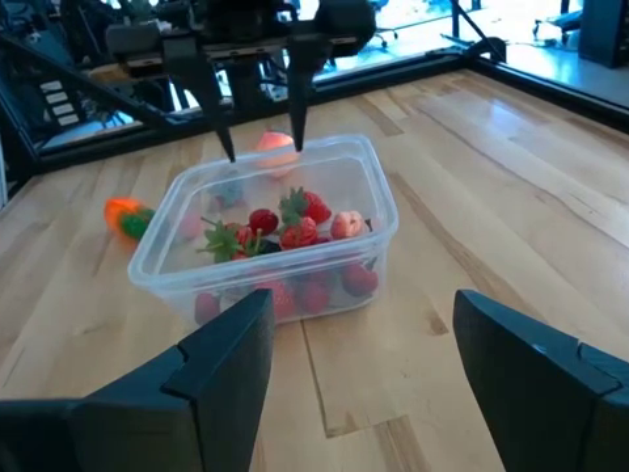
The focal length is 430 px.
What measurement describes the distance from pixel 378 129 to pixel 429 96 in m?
0.131

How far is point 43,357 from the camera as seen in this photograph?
321 millimetres

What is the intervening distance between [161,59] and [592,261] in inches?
12.79

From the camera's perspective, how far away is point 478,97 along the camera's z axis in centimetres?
58.2

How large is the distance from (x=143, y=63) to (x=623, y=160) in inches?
16.09

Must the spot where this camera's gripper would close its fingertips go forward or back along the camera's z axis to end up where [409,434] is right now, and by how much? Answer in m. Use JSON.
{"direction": "forward", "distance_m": 0.100}

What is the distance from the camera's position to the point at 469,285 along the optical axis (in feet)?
0.939

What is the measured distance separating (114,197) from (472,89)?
51.9 centimetres

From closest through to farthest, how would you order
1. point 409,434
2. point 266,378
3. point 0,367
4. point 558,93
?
point 266,378 → point 409,434 → point 0,367 → point 558,93

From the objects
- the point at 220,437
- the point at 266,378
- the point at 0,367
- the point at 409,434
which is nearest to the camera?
the point at 220,437

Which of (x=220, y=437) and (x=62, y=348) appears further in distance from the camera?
(x=62, y=348)

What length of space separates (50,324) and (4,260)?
0.171 m

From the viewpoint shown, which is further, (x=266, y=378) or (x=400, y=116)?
(x=400, y=116)

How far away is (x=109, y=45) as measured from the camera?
0.286 meters

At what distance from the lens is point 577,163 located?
1.263 ft

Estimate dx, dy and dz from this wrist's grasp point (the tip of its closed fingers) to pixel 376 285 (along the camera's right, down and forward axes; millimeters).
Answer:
(24, 13, 166)

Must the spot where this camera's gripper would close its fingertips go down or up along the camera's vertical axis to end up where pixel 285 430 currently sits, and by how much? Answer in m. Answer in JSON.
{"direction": "down", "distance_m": 0.085}

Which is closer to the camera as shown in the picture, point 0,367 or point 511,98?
point 0,367

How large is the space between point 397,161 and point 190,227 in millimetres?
245

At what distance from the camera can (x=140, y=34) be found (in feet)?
0.925

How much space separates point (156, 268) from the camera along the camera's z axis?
27.2cm

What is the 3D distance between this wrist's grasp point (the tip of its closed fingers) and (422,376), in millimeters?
147

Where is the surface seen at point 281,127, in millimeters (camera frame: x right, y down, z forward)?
(-50, -163, 649)

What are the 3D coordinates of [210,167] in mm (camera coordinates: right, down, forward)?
(-88, -59, 369)

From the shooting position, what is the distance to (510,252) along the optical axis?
305 mm

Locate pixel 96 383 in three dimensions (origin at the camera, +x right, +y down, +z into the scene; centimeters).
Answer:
(-14.4, 9.7, 28.7)

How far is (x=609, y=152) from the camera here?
388 mm
